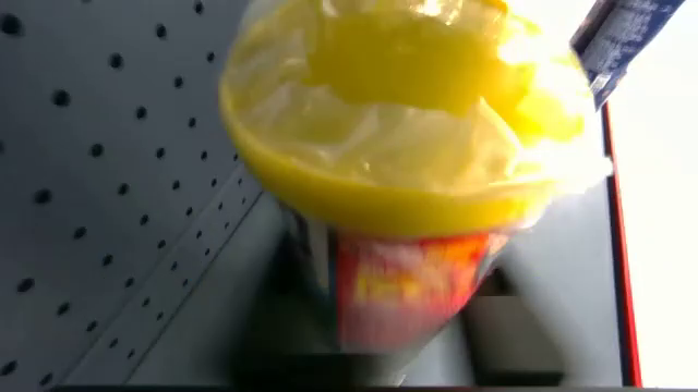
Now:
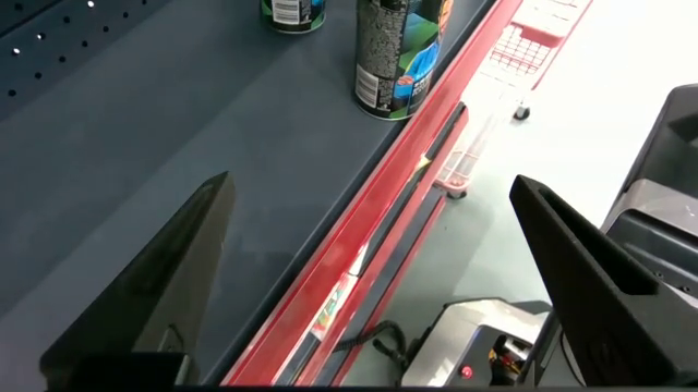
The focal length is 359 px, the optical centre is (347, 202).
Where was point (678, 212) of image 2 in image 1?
out of view
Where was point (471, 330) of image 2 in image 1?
out of view
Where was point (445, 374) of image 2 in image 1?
out of view
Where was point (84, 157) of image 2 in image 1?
out of view
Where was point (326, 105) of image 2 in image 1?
out of view
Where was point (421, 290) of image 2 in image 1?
out of view
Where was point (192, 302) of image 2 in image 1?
on the gripper
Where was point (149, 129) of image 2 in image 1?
out of view
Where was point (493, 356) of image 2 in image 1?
out of view
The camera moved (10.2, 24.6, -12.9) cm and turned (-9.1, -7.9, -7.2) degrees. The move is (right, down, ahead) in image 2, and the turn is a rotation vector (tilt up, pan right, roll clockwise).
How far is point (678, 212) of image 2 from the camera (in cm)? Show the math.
Same point in image 1: out of view, so can't triangulate
Depth ≈ 38.7 cm
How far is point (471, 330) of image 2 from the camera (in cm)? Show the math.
Same point in image 1: out of view, so can't triangulate
Depth ≈ 90.1 cm
